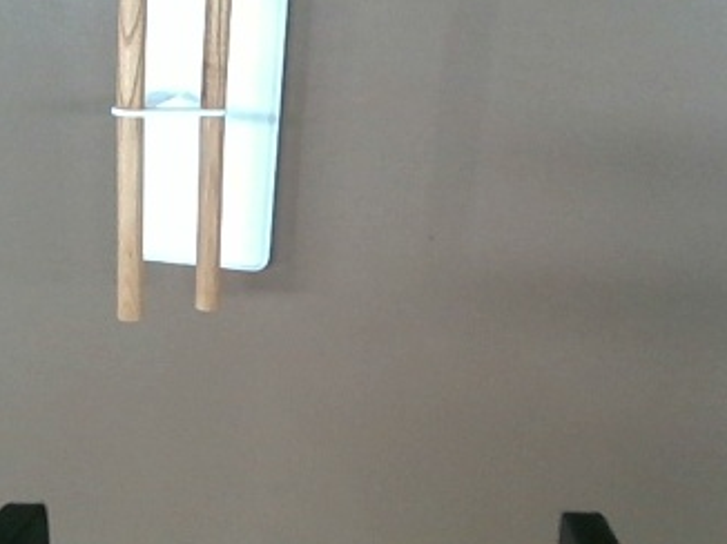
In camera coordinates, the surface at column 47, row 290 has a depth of 63 centimeters.
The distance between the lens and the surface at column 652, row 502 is 65 centimeters.
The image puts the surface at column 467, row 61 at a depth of 57 centimeters.
